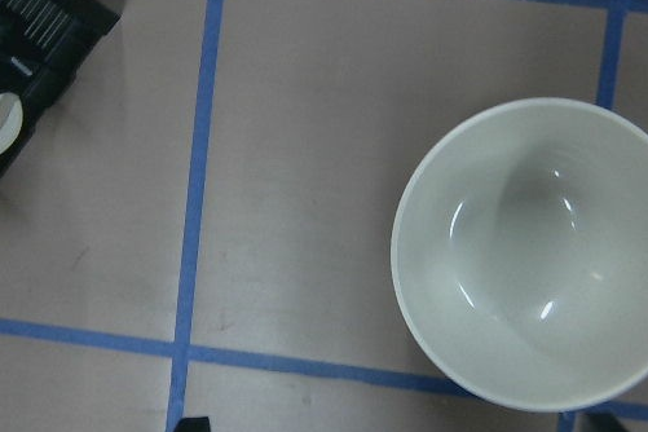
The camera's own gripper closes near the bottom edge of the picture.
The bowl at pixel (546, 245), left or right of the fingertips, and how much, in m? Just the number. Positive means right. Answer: 0.107
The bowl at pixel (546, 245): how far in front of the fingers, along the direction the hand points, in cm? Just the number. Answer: 20.5
